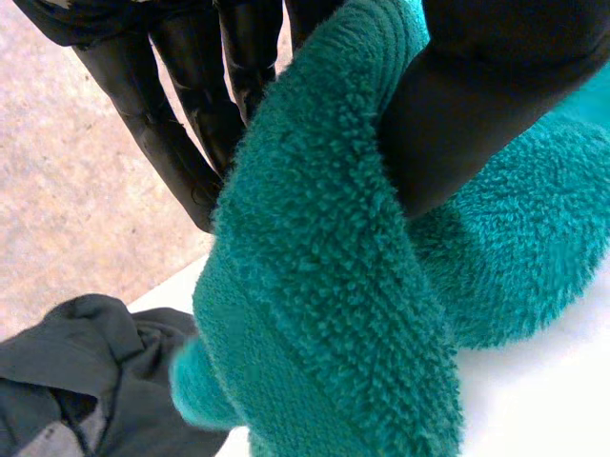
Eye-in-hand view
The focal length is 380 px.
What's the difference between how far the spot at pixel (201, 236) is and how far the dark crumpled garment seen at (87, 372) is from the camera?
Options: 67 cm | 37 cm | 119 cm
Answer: 37 cm
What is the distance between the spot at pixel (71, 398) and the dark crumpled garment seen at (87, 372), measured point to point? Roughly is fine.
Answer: 2 cm
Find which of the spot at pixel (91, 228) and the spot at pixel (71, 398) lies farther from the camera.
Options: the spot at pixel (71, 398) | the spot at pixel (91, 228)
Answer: the spot at pixel (91, 228)
